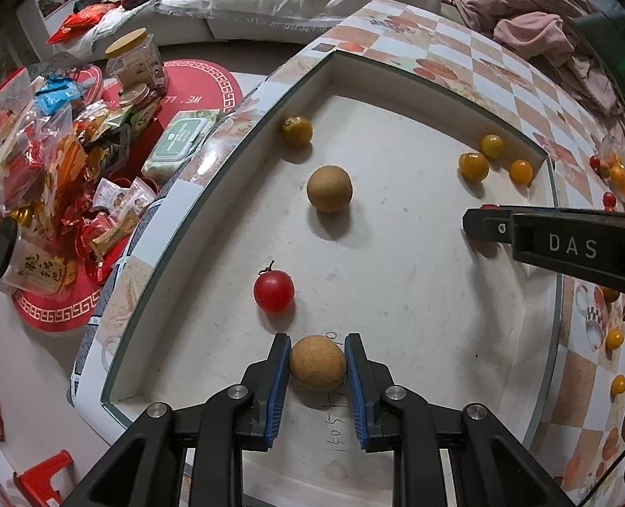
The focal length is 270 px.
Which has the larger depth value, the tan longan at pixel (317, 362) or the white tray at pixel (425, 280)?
white tray

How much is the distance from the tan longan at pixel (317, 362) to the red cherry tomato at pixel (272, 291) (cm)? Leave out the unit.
3.8

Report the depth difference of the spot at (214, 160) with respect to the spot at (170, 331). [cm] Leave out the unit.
5.0

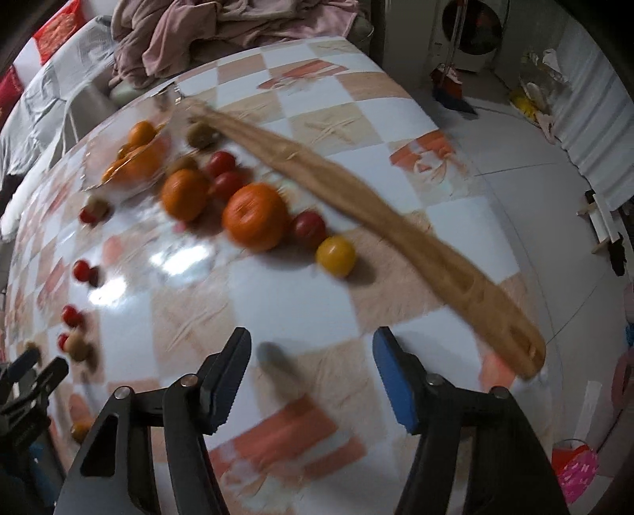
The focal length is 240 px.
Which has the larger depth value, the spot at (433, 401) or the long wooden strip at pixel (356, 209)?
long wooden strip at pixel (356, 209)

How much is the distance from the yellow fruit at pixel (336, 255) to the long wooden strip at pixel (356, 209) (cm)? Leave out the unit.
3.4

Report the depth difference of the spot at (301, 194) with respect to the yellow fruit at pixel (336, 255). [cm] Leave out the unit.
3.4

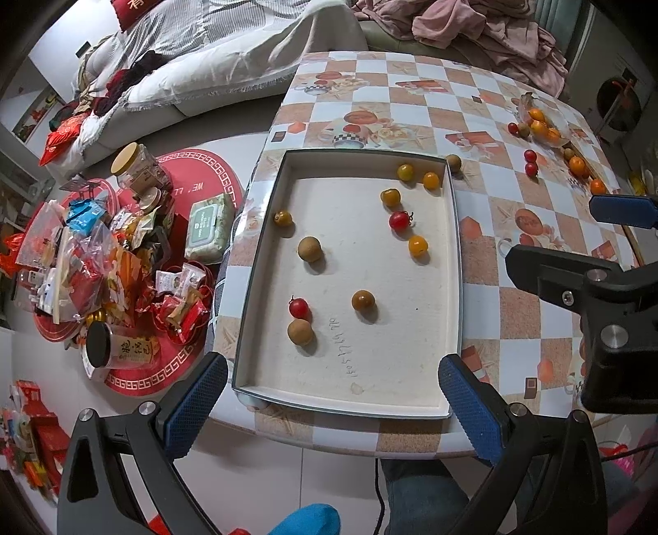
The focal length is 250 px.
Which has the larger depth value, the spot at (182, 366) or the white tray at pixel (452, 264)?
spot at (182, 366)

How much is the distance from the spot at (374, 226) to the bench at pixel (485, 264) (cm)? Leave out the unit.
14.1

